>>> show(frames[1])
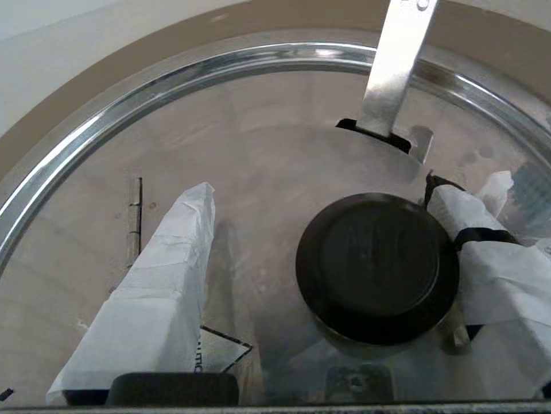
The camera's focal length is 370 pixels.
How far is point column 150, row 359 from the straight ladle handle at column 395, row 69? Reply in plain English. roughly 0.118 metres
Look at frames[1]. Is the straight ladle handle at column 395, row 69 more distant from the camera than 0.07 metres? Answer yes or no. Yes.
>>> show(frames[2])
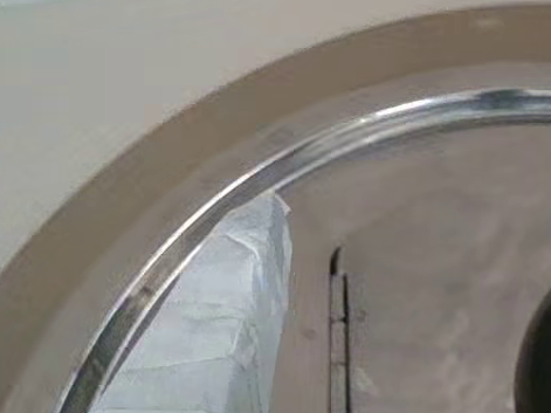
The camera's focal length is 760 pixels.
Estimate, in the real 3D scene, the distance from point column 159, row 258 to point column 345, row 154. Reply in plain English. The distance is about 0.056 metres.
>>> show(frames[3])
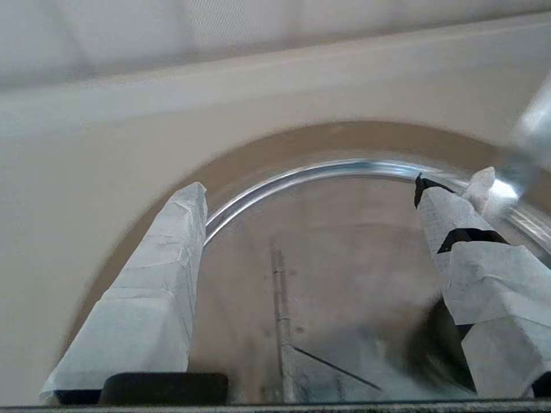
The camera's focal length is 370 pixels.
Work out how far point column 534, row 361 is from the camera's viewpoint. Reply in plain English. That's 0.061 metres.
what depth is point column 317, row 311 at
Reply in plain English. About 0.194 metres.
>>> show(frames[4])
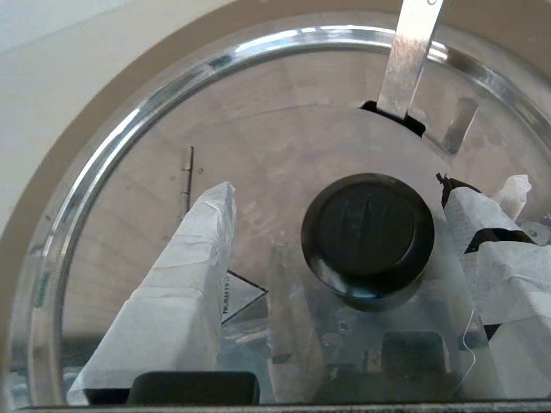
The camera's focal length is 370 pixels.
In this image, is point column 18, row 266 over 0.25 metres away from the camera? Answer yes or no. No.
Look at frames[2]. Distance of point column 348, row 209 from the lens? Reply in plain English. That's 0.197 metres.
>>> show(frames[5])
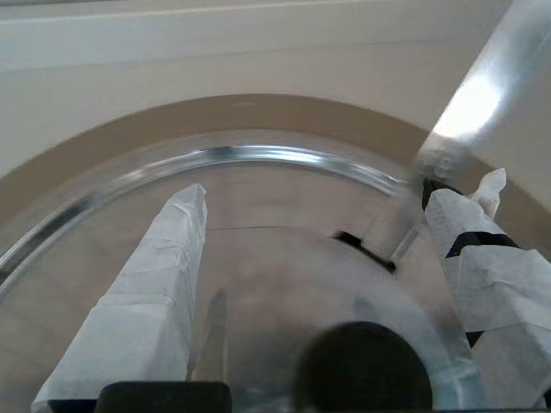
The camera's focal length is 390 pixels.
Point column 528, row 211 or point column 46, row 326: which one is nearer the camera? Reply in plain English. Point column 46, row 326 is closer to the camera.
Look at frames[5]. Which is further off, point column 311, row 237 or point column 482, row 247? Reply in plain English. Point column 311, row 237 is deeper.
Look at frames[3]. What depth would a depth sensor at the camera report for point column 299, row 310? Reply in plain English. 0.195 metres from the camera.
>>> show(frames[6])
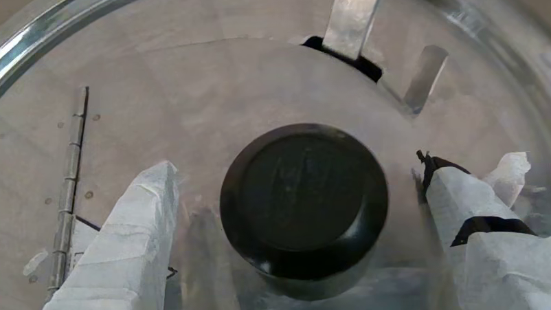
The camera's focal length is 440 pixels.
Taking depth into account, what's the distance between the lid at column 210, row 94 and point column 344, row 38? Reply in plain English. The distance is about 0.061 metres.
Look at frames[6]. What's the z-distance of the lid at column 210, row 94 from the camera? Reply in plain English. The camera is 0.124 metres from the lid at column 210, row 94.
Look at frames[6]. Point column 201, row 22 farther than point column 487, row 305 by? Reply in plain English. 0.115 metres farther.
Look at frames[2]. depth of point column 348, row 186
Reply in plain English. About 0.203 metres.
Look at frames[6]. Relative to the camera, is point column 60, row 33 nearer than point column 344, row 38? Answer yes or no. No.
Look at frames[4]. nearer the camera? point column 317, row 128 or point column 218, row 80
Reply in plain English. Point column 317, row 128.
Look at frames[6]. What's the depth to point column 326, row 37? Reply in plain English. That's 0.164 metres.
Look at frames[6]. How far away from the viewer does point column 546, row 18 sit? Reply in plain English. About 0.152 metres.
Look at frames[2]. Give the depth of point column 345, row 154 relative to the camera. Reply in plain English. That's 0.211 metres.
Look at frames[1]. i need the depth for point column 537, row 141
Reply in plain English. Around 0.130 metres.
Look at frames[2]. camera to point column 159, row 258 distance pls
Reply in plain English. I'd say 0.204 metres.
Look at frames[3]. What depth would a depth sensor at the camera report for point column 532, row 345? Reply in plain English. Around 0.062 metres.
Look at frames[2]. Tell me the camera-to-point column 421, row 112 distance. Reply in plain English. The depth is 0.211 metres.
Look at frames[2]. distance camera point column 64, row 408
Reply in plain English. I'd estimate 0.187 metres.
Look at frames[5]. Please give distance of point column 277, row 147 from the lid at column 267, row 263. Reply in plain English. approx 0.062 metres
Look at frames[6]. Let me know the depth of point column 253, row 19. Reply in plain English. I'd say 0.180 metres.
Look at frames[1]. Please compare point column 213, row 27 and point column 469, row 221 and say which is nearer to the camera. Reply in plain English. Point column 469, row 221 sits closer.
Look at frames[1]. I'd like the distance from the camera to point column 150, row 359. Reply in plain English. 0.067 metres.
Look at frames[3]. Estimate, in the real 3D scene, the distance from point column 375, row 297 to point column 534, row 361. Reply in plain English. The distance is about 0.140 metres.
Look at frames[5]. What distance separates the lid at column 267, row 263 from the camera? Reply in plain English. Maybe 0.171 metres.
